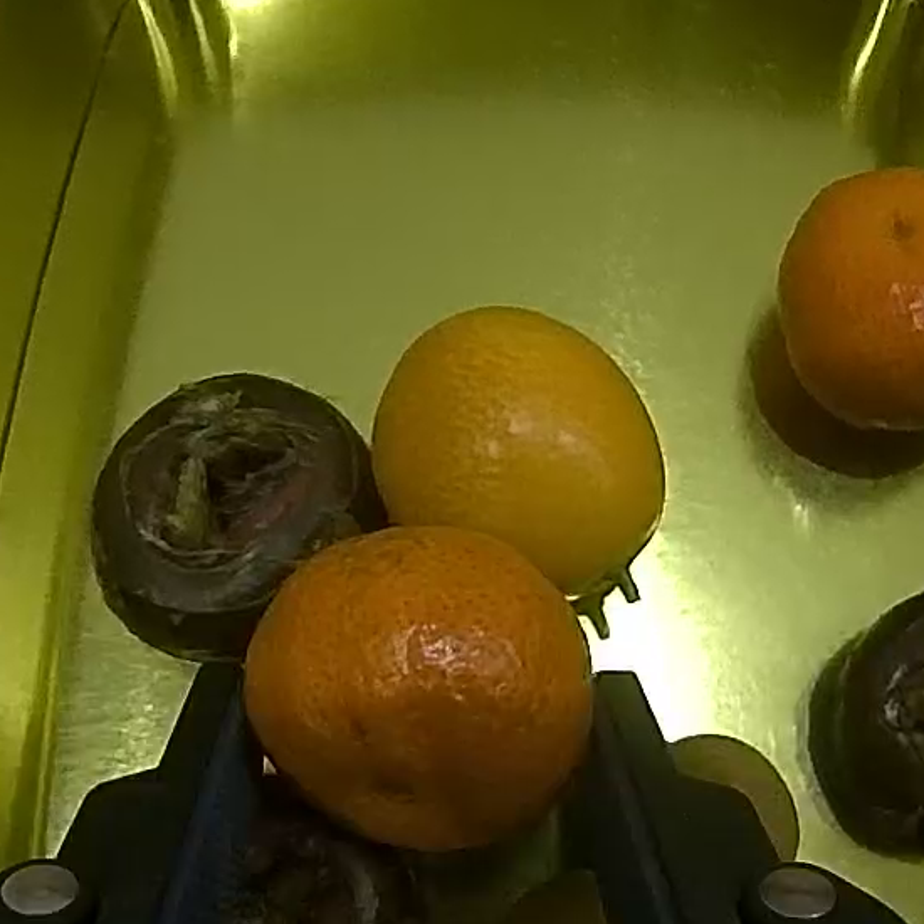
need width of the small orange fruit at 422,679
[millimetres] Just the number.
36
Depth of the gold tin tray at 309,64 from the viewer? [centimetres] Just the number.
18.8
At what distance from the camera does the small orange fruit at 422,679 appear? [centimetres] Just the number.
9.9
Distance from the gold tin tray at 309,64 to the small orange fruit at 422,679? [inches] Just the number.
5.1
